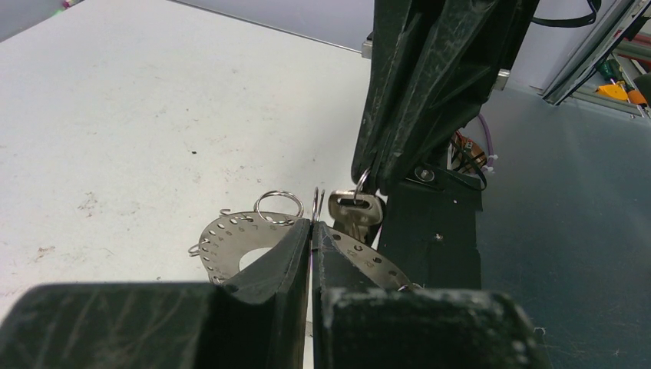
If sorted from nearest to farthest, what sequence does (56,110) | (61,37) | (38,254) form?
(38,254)
(56,110)
(61,37)

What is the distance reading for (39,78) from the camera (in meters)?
0.520

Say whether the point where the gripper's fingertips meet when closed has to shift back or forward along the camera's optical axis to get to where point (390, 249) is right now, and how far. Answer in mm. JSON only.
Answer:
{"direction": "forward", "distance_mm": 268}

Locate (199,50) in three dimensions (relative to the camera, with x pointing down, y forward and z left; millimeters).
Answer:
(-263, 628, 237)

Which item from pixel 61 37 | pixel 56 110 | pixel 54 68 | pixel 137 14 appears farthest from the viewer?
pixel 137 14

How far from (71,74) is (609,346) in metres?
0.842

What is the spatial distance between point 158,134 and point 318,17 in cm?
45.9

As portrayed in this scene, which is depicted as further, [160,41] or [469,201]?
[160,41]

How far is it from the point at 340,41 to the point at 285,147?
0.394m

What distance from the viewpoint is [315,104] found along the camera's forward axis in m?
0.576

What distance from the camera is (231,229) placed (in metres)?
0.178

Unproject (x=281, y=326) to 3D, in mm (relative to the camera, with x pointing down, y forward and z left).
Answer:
(27, 66, 8)

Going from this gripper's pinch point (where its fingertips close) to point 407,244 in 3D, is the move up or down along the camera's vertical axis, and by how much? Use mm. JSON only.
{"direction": "down", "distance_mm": 55}

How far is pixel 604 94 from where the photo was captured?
30.65 inches

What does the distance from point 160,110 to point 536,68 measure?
2.417 feet

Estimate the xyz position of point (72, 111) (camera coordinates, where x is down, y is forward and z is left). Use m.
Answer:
(-0.114, 0.486, 0.372)

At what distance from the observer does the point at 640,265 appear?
457 mm

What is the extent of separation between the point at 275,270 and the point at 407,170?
77mm

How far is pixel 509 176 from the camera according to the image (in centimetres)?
53.2

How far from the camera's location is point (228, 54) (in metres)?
0.634

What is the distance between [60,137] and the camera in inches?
17.92

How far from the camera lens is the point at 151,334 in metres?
0.030

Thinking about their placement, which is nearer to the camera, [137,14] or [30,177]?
[30,177]

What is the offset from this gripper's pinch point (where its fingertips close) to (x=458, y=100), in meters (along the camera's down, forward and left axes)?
(-0.060, 0.012, -0.071)

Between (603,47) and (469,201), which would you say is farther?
(603,47)

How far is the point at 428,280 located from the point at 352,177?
304 mm

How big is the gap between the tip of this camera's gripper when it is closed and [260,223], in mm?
34
